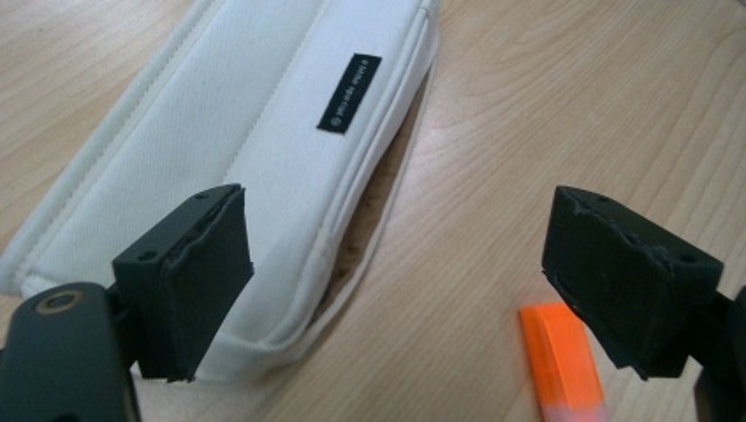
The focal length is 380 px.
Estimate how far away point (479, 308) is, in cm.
17.0
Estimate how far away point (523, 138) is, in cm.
20.5
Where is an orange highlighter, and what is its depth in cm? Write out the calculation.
Pixel: (563, 366)
Edges: (532, 372), (592, 357)
Span in the image = √((592 - 532)² + (372 - 357)²) = 62 px
True span ≈ 2.4 cm
Distance = focal length · true span / span in the image = 380 · 2.4 / 62 = 14.7 cm
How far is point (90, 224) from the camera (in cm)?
16.0
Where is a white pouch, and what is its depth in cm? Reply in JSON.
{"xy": [226, 116], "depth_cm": 18.4}
